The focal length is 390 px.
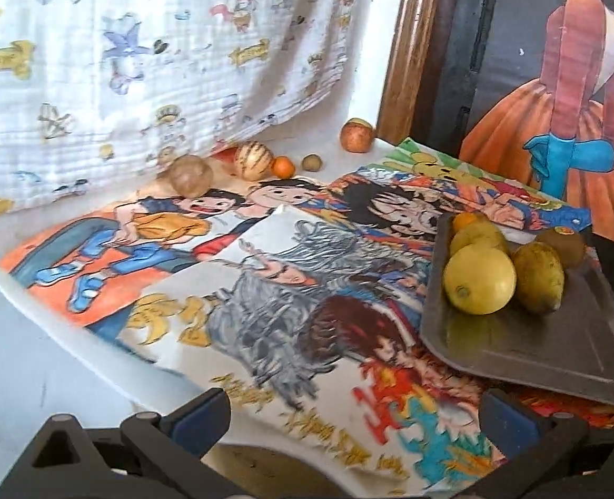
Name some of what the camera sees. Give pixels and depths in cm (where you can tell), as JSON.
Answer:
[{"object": "small nut", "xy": [311, 162], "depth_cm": 55.6}, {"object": "striped fruit", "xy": [253, 160], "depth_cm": 46.8}, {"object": "grey metal tray", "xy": [552, 353], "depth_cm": 23.8}, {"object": "brown round fruit", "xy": [191, 176], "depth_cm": 39.6}, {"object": "yellow lemon", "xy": [479, 279], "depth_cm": 25.2}, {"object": "brown kiwi", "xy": [562, 244]}]

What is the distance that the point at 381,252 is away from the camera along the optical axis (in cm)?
34.9

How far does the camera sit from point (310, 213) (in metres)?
0.395

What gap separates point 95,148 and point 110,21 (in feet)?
0.365

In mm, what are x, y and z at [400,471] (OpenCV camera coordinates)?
(40, 98, 150)

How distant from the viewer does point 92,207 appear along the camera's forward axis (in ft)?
1.120

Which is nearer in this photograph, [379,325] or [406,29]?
[379,325]

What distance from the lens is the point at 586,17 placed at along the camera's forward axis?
0.647 metres

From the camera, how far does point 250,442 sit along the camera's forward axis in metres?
0.149

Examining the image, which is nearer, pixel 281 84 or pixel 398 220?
pixel 398 220

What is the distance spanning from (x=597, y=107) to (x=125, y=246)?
3.346 ft

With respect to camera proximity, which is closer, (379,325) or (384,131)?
(379,325)

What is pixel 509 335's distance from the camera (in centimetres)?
25.5

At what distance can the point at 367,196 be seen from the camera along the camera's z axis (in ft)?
1.587

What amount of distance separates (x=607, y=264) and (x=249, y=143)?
0.977m

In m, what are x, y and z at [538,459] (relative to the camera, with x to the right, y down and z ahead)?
(0.046, 0.042, 0.060)

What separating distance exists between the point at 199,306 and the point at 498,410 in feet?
0.575

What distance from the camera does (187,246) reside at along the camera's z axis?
0.320 meters
